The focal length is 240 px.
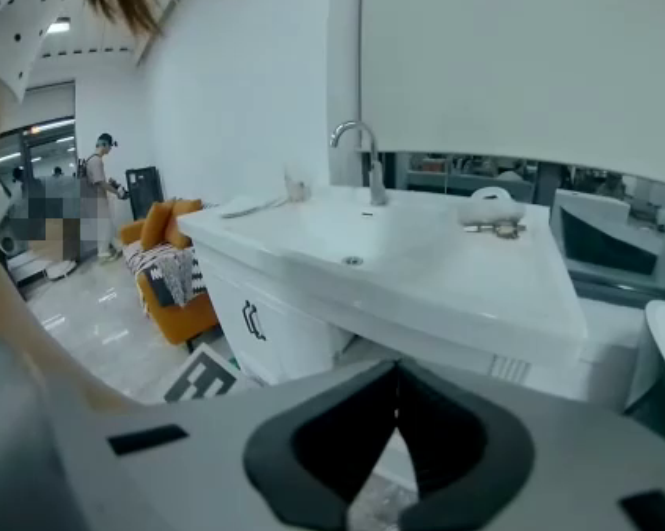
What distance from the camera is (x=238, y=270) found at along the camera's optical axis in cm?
63.7

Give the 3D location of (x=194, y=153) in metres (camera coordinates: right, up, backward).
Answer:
(-1.196, 0.882, -1.821)

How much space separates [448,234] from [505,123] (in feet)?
1.660

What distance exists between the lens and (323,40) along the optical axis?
2.336 ft

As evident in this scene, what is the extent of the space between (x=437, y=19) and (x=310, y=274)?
0.997 meters

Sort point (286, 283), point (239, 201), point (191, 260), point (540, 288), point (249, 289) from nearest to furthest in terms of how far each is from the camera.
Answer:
point (540, 288)
point (286, 283)
point (249, 289)
point (239, 201)
point (191, 260)

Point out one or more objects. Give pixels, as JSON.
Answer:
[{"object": "sink", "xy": [349, 252]}]

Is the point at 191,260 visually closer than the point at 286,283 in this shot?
No

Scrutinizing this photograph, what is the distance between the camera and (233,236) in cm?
51.6

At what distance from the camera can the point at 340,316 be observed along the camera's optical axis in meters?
0.417

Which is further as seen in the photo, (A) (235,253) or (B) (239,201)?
(B) (239,201)

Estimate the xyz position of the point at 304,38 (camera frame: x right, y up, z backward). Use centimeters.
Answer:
(-18.2, 92.9, -76.2)

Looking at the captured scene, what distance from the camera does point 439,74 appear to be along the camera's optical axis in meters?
0.641

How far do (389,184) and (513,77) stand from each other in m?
0.837

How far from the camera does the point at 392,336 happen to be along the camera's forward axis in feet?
1.158

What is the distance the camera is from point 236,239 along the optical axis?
499 mm

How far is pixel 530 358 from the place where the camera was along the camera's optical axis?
0.192m

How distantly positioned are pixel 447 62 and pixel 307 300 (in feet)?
3.007
